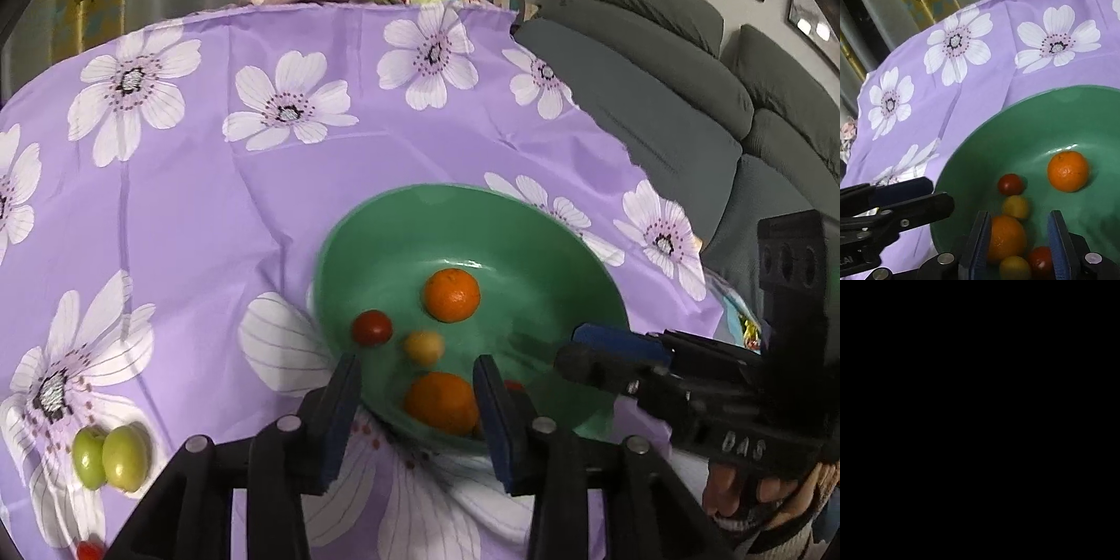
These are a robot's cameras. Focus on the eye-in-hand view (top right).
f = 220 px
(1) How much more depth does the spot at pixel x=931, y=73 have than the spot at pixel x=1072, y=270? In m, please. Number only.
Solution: 0.551
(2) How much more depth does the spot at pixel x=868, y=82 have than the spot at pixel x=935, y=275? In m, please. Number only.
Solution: 0.662
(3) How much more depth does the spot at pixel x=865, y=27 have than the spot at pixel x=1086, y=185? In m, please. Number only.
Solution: 0.768
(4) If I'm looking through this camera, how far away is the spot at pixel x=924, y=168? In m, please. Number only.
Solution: 0.324
